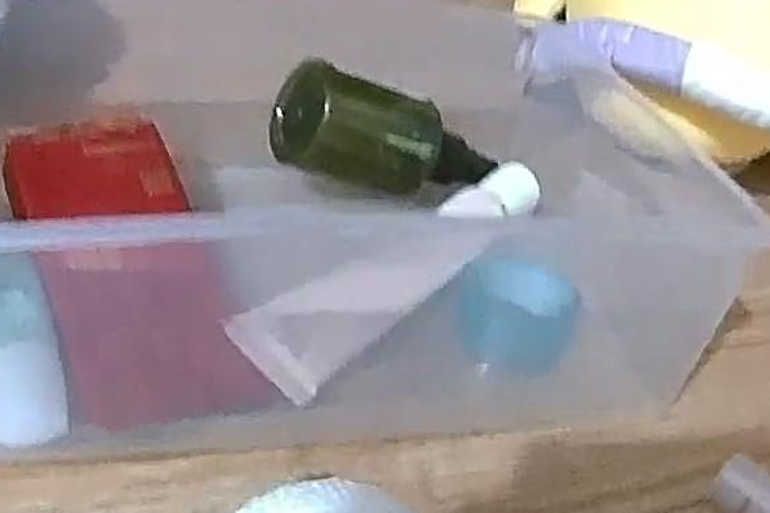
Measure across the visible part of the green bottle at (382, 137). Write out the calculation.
Real size ≈ 3.9 cm
Edge pixels: (363, 190), (400, 92)
Apparent size = sqrt((400 - 363)^2 + (190 - 92)^2) = 105 px
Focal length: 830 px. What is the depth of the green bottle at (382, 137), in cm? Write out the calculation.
Distance = focal length * real size / apparent size = 830 * 3.9 / 105 = 30.8 cm
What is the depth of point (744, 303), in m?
0.32
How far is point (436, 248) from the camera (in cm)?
18.2
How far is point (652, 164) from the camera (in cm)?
25.8
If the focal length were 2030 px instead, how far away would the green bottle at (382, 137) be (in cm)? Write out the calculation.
Distance = focal length * real size / apparent size = 2030 * 3.9 / 105 = 75.4 cm
